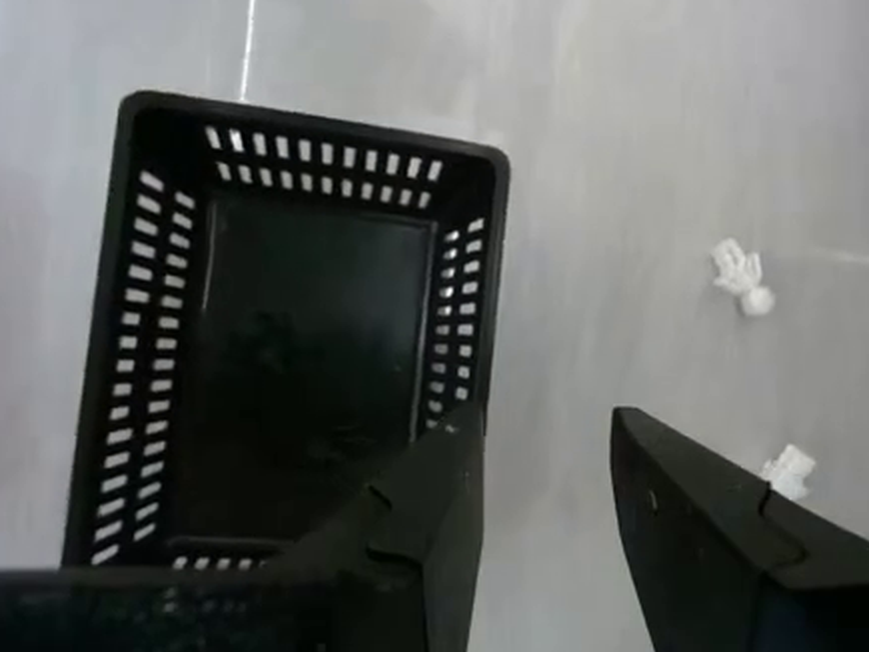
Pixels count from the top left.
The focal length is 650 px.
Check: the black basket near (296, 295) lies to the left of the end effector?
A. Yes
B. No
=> A. Yes
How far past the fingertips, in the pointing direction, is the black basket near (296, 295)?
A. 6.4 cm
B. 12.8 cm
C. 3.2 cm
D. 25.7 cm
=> B. 12.8 cm
